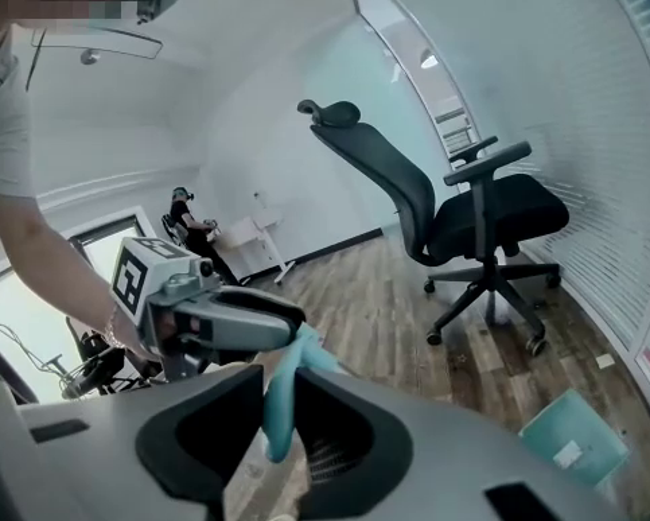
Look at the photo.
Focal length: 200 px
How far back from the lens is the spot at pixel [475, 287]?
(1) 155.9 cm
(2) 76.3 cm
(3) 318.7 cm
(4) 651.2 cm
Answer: (2)
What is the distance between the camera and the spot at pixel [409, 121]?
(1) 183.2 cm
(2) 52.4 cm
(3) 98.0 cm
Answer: (1)
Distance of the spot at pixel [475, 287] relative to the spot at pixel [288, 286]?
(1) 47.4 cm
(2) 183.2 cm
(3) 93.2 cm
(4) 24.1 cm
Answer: (2)
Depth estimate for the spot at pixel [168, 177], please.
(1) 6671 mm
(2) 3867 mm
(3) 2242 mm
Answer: (3)
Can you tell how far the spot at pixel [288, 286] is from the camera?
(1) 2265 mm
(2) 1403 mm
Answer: (1)
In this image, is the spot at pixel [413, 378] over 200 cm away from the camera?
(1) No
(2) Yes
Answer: (1)
